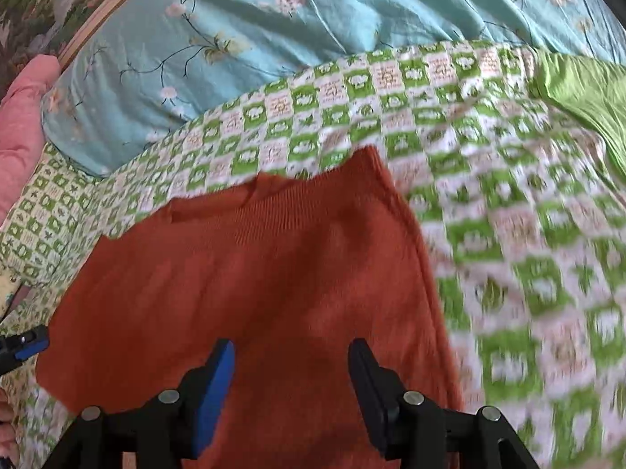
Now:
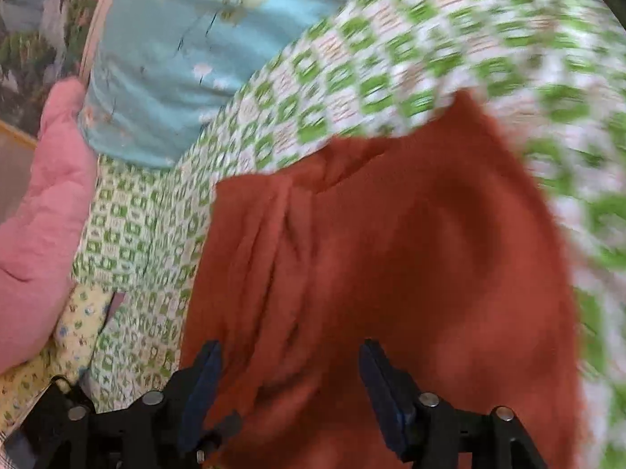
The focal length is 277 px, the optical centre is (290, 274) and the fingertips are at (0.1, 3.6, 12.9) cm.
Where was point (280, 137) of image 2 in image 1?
[215, 167]
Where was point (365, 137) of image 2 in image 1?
[285, 177]
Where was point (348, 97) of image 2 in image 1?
[281, 144]
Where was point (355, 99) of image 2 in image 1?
[286, 148]
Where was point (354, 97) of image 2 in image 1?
[286, 145]
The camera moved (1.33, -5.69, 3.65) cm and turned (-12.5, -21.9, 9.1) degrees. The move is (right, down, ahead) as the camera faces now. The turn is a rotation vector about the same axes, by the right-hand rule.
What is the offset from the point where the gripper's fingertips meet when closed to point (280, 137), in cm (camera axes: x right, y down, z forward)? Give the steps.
Same point in image 1: (215, 167)
Lens distortion: too large to triangulate
Estimated depth ~ 30.6 cm
Right of the camera ~ -1.2 cm
Down from the camera ~ -16.5 cm
From the fingertips = (right, down, depth) - fingertips = (-1.2, -16.5, 30.6) - (0.1, 3.6, 12.9) = (-1.3, -20.1, 17.7) cm
Would the fingertips close on that exact spot? no
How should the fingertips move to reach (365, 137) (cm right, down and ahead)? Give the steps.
Same point in image 1: (285, 177)
Lens distortion: too large to triangulate
Estimated depth ~ 21.8 cm
Right of the camera ~ 6.6 cm
Down from the camera ~ -12.1 cm
From the fingertips = (right, down, depth) - fingertips = (6.6, -12.1, 21.8) - (0.1, 3.6, 12.9) = (6.5, -15.7, 8.9) cm
Would the fingertips close on that exact spot? no
